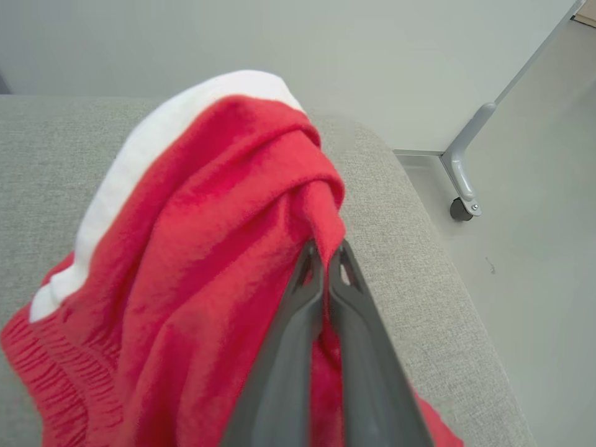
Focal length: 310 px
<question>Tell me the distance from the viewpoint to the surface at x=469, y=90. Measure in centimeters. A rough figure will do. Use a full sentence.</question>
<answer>From the lens, the surface at x=469, y=90 is about 69 cm away.</answer>
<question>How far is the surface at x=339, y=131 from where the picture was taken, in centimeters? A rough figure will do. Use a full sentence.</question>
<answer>Seen from the camera, the surface at x=339, y=131 lies at a depth of 33 cm.</answer>
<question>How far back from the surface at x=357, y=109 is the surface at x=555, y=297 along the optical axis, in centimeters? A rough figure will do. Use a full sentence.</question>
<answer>From the camera, the surface at x=555, y=297 is more distant than the surface at x=357, y=109 by 11 cm.</answer>
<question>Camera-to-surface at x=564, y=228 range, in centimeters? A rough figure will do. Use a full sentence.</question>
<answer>The camera sees the surface at x=564, y=228 at a depth of 92 cm.</answer>
